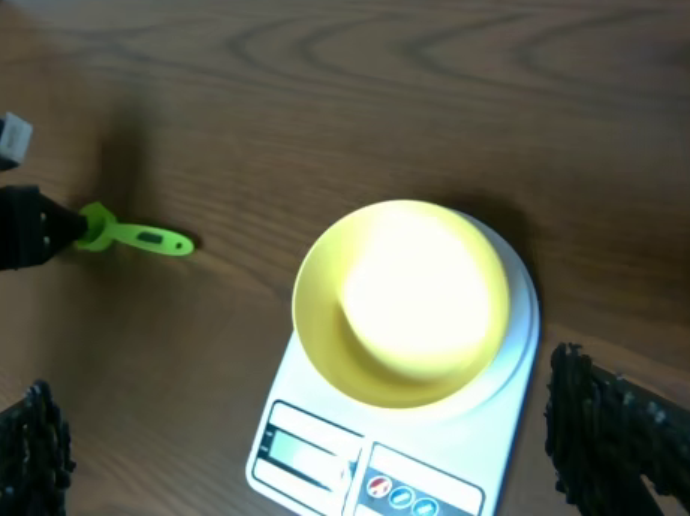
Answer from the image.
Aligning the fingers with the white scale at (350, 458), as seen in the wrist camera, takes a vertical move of 17.8 cm down.
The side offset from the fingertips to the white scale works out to 3.8 cm to the right.
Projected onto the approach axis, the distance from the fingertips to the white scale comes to 15.0 cm.
